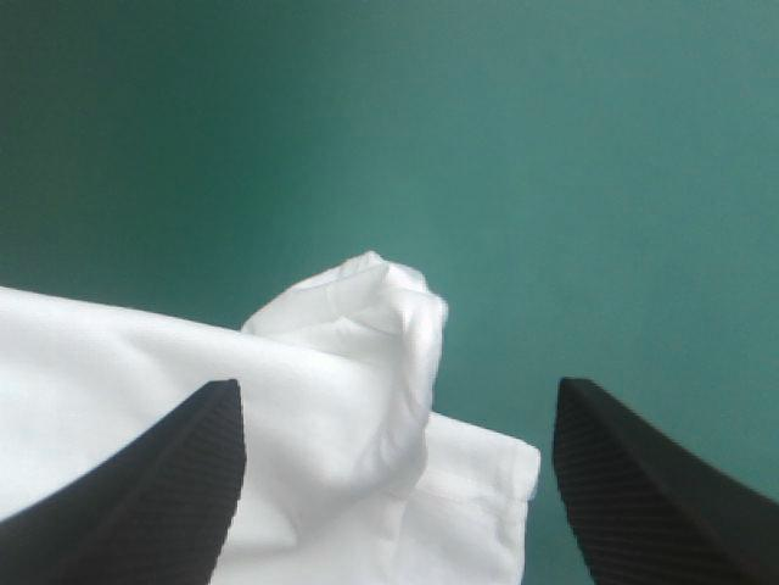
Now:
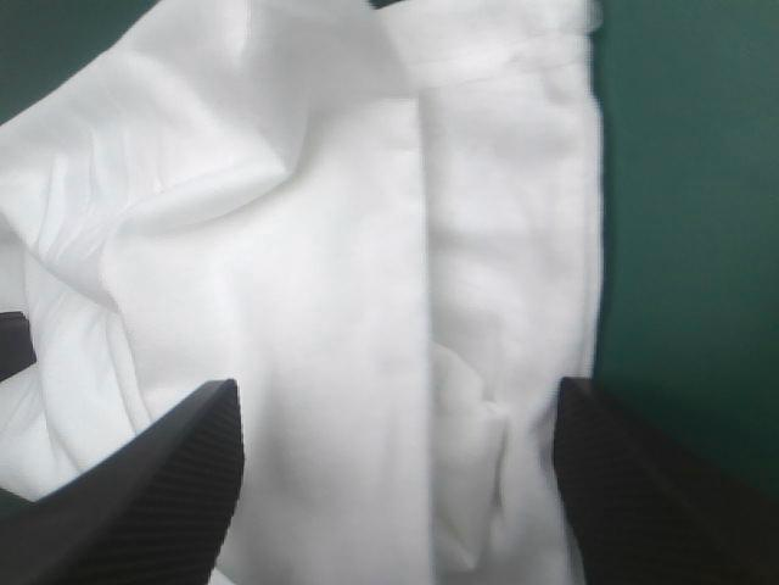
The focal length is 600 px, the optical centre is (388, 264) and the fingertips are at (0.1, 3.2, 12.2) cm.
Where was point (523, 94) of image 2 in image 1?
[479, 525]
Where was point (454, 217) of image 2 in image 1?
out of view
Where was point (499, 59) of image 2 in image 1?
[470, 493]
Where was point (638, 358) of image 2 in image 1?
out of view
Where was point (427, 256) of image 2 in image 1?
out of view
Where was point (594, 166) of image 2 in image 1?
out of view
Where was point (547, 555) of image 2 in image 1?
out of view
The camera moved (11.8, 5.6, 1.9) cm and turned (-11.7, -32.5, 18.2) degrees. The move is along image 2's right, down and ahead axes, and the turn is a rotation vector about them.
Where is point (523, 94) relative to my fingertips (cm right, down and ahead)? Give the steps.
Same point in image 1: (479, 525)
Lens distortion: small
Without the rotation = (479, 525) rotated by (11.7, 32.5, -18.2) degrees = (973, 336)
Parallax in x = 973 - 523 = 450 px
Pixels from centre = 973 - 388 = 585 px
Depth = (focal length * move right - pixels from centre * move ahead) / parallax = (600 * 11.8 - 585 * 1.9) / 450 = (7080 - 1111.5) / 450 = 5968.5 / 450 = 13.3 cm
Right of the camera = (x - centre x) * depth / focal length = (523 - 388) * 13.3 / 600 = 3.0 cm
Down from the camera = (y - centre y) * depth / focal length = (94 - 264) * 13.3 / 600 = -3.8 cm
From the fingertips = (right, down, depth) - fingertips = (3.0, -3.8, 13.3) - (0.1, 3.2, 12.2) = (2.9, -7.0, 1.1) cm
If I closed now, would that point be between the fingertips? no
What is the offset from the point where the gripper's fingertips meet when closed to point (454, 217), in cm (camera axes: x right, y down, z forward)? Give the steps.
Same point in image 1: out of view, so can't triangulate
Estimated depth ≈ 14.2 cm
Right of the camera = (x - centre x) * depth / focal length = (454 - 388) * 14.2 / 600 = 1.6 cm
Down from the camera = (y - centre y) * depth / focal length = (217 - 264) * 14.2 / 600 = -1.1 cm
From the fingertips = (right, down, depth) - fingertips = (1.6, -1.1, 14.2) - (0.1, 3.2, 12.2) = (1.5, -4.3, 2.0) cm
If I closed now, would that point be between the fingertips? no
